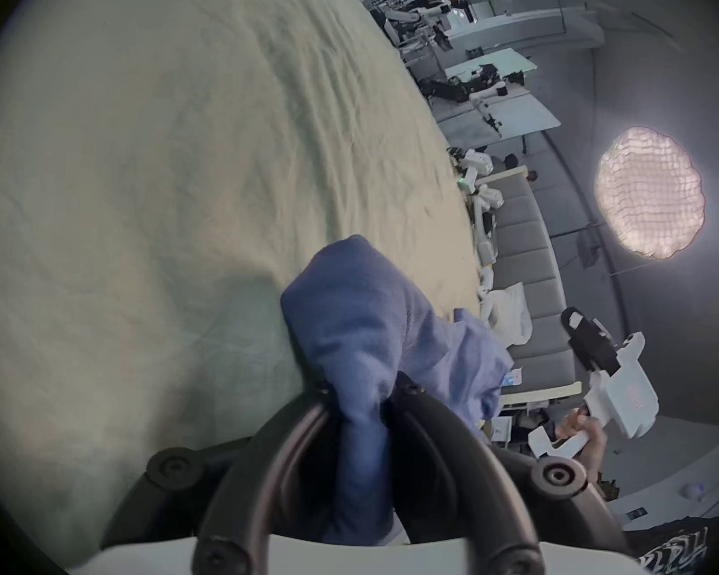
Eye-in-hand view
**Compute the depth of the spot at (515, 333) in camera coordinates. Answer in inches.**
Around 33.4 inches

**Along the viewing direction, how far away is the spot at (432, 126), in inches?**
Around 28.3 inches

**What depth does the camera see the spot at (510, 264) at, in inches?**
Around 40.5 inches

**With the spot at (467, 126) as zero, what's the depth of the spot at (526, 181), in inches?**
Around -59.3 inches

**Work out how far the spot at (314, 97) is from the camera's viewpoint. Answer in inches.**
Around 5.6 inches

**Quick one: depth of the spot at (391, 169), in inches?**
Around 10.1 inches

